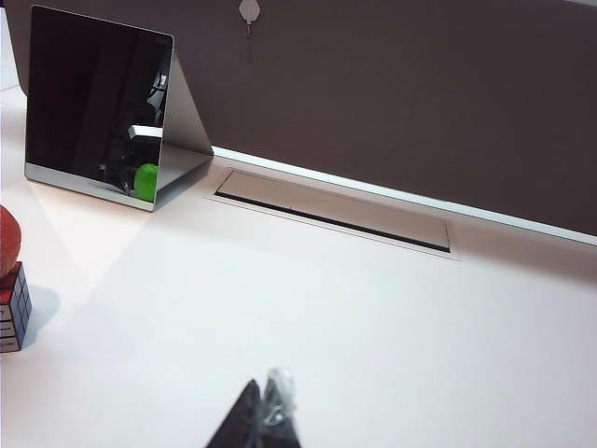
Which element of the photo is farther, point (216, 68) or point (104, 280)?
point (216, 68)

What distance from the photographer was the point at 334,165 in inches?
29.43

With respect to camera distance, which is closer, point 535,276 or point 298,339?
point 298,339

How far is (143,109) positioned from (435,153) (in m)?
0.451

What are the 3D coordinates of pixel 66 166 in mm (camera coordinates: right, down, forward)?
(-330, -78, 594)

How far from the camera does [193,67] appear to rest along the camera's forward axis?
2.292 feet

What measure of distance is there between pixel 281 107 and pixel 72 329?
0.457 metres

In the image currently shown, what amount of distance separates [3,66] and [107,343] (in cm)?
89.6

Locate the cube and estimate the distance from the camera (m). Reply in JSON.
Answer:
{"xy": [12, 313], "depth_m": 0.360}

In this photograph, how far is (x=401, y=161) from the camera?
718mm

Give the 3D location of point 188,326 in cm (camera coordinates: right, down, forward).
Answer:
(-11.8, 10.6, 43.4)

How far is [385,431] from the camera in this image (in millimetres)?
373

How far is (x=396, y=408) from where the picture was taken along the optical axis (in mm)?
395

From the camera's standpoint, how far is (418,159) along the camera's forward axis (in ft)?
2.333

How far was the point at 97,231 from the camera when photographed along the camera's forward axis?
53.6 cm

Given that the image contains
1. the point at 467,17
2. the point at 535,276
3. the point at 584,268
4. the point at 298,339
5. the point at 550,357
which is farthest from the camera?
the point at 584,268

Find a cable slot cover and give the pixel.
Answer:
(330, 210)

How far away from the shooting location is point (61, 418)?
1.094ft

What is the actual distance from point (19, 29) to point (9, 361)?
23.66 inches
